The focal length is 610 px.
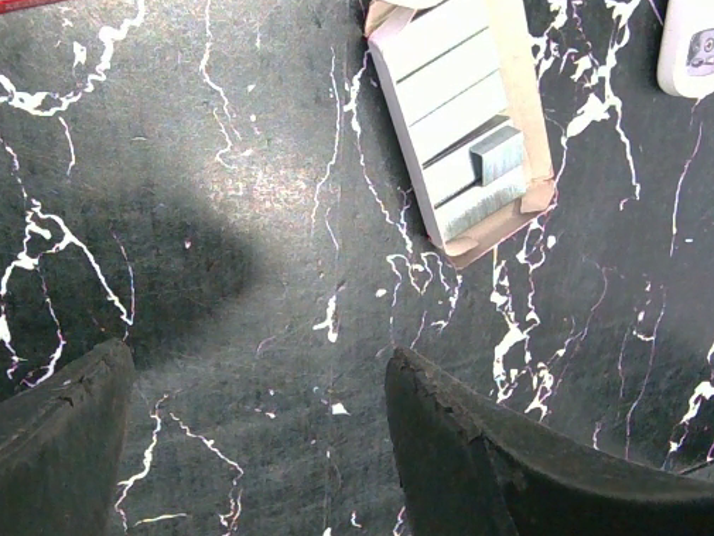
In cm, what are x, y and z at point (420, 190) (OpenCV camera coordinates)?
(1.8, -2.3, 18.9)

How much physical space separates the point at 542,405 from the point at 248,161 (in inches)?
6.68

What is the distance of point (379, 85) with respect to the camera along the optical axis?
0.18 meters

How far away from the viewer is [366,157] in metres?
0.18

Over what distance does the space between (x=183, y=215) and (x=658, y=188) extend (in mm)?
188

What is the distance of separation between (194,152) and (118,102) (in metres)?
0.02

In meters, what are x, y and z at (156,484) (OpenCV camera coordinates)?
(-0.062, 0.067, 0.181)

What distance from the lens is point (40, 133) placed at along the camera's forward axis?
13.4 centimetres

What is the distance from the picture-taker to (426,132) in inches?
7.16

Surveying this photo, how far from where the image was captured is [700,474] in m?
0.36

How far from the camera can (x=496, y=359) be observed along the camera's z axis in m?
0.24

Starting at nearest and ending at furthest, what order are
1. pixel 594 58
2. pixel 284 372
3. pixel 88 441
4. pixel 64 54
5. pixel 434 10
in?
pixel 88 441 < pixel 64 54 < pixel 434 10 < pixel 284 372 < pixel 594 58

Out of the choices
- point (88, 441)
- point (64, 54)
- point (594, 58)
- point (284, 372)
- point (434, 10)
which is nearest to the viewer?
point (88, 441)

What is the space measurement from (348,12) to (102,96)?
69mm

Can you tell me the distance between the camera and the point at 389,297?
20.4cm

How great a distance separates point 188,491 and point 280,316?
65 millimetres

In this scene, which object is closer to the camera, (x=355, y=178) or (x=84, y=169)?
(x=84, y=169)

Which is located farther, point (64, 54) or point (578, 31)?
point (578, 31)

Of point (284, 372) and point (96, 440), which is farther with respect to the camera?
point (284, 372)

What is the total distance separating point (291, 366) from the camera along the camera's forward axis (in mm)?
193

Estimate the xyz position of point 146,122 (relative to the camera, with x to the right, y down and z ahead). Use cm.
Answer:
(-5.2, -3.6, 14.6)

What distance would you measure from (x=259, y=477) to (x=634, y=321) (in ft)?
0.57

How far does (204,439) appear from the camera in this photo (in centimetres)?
18.5
